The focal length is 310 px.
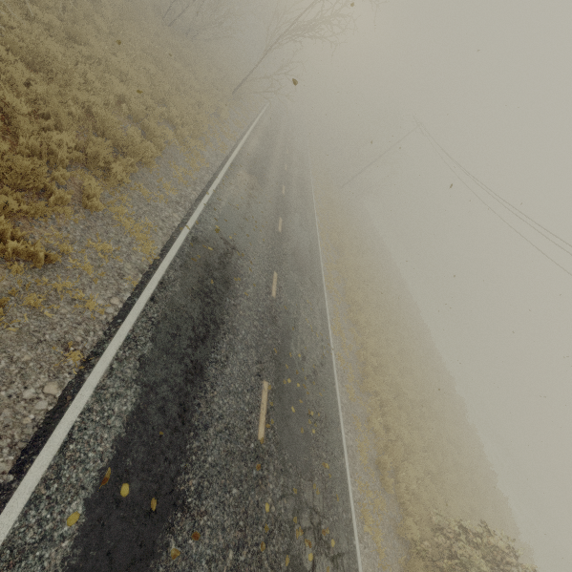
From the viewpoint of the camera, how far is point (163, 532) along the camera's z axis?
455 centimetres

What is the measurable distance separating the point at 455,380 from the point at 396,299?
12.8m

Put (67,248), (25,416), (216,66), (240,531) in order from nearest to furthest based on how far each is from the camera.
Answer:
(25,416) → (240,531) → (67,248) → (216,66)

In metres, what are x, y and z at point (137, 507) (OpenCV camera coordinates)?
(-2.12, 3.17, 4.49)

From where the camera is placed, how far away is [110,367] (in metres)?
5.32

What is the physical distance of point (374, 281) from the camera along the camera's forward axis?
25405 mm

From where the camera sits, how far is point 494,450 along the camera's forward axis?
95.4 feet

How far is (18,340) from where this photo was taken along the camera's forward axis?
468cm

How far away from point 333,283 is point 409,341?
11.1 m

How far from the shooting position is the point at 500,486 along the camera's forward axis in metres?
24.0

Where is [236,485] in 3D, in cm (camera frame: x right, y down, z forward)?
(-92, 372, 581)

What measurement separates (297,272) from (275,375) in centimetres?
613

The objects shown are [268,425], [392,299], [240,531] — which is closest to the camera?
[240,531]

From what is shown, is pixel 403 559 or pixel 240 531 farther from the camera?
pixel 403 559

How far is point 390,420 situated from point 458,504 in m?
5.71

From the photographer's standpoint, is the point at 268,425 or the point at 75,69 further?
the point at 75,69

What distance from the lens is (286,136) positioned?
103 feet

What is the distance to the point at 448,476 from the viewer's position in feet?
47.0

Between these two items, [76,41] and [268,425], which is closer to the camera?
[268,425]

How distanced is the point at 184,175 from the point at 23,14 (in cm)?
591

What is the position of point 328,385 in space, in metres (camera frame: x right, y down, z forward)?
(1.50, 3.42, 10.62)
